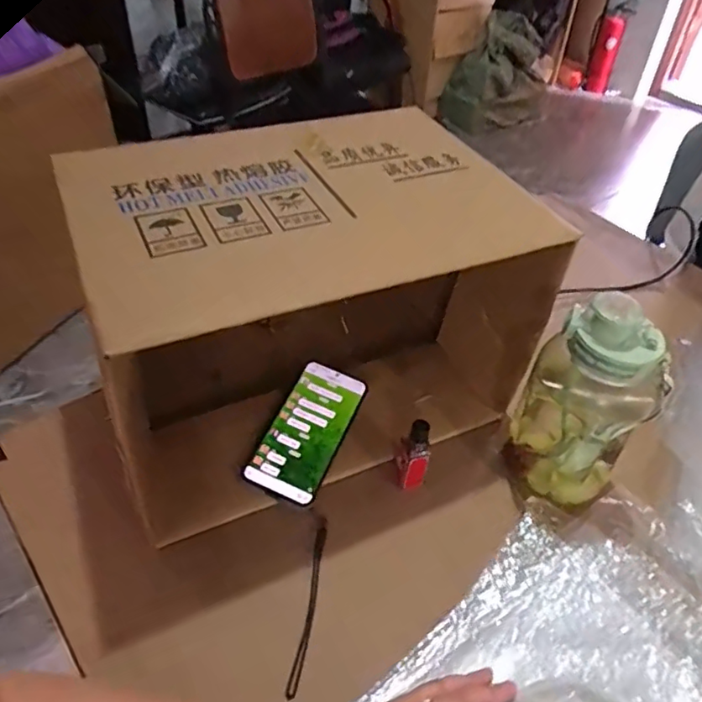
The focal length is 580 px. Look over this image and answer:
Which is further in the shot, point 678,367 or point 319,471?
point 678,367

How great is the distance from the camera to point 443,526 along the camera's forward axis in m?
0.587

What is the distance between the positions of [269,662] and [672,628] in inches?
13.66

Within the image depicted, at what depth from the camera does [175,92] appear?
1.794 m

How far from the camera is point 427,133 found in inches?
23.15

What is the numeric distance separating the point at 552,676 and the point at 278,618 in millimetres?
230

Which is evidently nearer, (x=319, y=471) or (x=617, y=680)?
(x=617, y=680)

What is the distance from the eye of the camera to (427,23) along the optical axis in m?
2.335

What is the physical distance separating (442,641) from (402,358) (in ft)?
0.986

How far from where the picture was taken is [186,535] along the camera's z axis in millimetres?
531

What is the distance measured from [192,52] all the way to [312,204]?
1540 millimetres

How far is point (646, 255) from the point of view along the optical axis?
2.942 ft

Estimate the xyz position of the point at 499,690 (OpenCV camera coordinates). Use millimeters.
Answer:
(111, 254, 435)

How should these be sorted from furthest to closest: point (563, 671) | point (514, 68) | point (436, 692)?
1. point (514, 68)
2. point (563, 671)
3. point (436, 692)

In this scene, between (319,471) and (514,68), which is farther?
(514,68)

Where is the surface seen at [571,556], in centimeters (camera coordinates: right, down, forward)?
(20.1, 18.7, 53.0)

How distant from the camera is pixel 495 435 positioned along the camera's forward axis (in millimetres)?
644

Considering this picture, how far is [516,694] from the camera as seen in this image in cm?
44.0

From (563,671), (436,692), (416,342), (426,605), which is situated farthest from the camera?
(416,342)

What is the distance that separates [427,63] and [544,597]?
96.51 inches

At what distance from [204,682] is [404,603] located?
0.662 ft

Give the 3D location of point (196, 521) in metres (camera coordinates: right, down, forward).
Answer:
(-0.140, 0.155, 0.530)

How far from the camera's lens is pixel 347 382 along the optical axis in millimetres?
636
